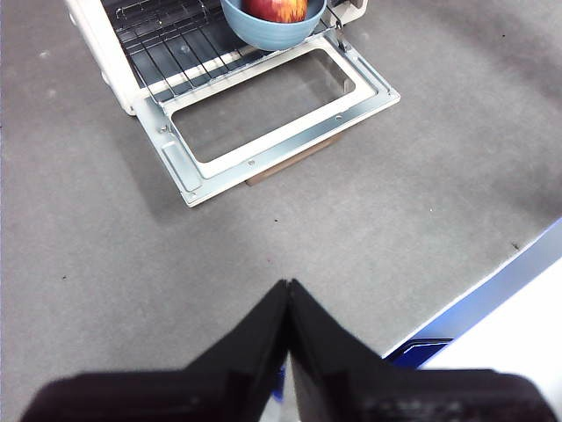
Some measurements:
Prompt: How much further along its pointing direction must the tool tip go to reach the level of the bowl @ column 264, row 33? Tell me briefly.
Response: That'd be 38.3 centimeters.

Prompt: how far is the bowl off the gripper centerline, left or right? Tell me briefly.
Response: About 2.7 centimeters to the left.

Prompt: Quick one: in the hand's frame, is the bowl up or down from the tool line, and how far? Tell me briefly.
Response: You need 10.0 centimeters up.

